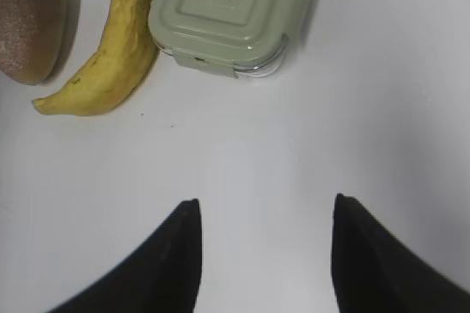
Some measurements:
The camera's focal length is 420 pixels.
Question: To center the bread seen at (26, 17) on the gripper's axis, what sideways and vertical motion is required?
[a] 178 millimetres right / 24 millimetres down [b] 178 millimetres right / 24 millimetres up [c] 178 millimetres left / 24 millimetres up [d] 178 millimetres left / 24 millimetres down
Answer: c

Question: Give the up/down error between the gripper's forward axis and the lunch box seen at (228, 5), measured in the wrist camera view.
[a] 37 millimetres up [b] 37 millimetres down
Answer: a

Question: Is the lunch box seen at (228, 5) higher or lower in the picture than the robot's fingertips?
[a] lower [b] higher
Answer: b

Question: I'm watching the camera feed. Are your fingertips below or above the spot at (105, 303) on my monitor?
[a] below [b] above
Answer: b

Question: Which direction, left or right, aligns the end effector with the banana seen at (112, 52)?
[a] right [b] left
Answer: b

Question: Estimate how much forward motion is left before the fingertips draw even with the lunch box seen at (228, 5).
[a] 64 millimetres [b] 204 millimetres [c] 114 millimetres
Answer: b

